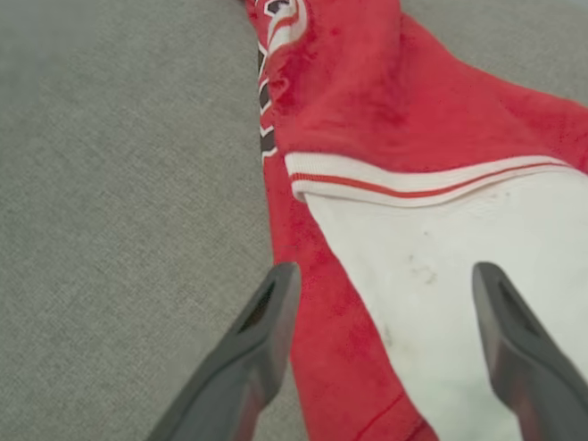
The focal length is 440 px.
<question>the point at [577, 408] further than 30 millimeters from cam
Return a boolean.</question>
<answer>true</answer>
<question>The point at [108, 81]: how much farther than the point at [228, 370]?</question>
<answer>202 millimeters</answer>
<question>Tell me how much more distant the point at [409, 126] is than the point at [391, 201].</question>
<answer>33 millimeters</answer>
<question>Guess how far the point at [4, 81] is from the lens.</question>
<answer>295 millimeters</answer>
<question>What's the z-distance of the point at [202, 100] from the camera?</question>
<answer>265 millimeters</answer>
